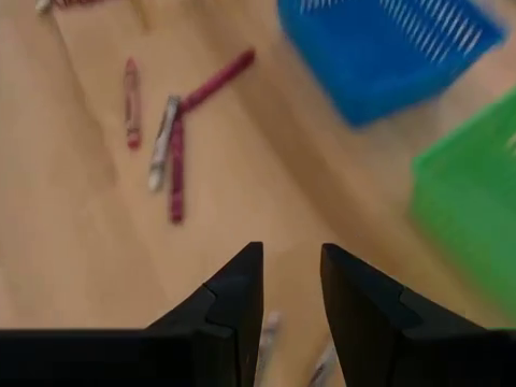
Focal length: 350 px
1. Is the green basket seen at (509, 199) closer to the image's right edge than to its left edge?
yes
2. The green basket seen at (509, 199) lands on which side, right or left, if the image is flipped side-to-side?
left
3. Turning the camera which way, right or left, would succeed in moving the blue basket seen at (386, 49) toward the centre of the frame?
right
